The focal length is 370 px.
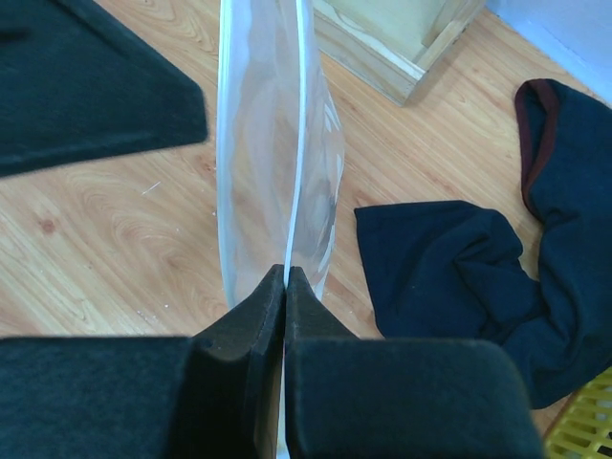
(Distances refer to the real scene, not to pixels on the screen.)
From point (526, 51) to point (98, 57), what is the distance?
590 mm

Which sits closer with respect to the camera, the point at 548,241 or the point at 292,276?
the point at 292,276

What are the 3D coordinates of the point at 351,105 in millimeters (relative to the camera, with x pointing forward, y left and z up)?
(445, -58, 146)

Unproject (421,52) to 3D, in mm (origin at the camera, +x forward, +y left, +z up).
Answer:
(471, -151, 223)

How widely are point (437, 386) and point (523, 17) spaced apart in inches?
25.26

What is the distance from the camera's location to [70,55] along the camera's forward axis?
0.067 meters

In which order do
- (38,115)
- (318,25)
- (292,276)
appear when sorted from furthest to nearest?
1. (318,25)
2. (292,276)
3. (38,115)

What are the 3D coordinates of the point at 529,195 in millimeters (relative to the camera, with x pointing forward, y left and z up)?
(415, -254, 36)

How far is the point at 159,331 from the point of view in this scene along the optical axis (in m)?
0.352

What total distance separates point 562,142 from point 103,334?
0.533m

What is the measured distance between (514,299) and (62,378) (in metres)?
0.402

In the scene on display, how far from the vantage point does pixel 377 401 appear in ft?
0.098

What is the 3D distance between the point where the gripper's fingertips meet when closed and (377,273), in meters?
0.255

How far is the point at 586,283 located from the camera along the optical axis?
1.124 ft

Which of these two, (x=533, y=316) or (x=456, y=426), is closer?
(x=456, y=426)

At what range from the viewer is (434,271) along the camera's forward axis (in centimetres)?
36.2

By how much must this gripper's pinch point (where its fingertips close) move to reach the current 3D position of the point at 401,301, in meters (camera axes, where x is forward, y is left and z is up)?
(0.202, -0.099, -0.051)

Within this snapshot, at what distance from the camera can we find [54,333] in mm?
341

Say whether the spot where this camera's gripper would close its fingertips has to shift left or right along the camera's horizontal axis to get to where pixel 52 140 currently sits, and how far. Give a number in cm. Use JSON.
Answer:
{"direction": "left", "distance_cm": 4.2}

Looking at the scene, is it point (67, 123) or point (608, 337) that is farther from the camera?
point (608, 337)

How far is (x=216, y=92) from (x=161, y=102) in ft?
1.253

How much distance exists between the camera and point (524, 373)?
1.056ft

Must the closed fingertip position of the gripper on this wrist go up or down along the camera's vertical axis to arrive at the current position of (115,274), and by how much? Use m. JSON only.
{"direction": "down", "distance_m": 0.027}

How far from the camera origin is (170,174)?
0.395m

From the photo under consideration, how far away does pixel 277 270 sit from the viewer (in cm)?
13.7

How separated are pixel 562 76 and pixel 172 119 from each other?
0.597 metres

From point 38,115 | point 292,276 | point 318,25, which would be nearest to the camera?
point 38,115
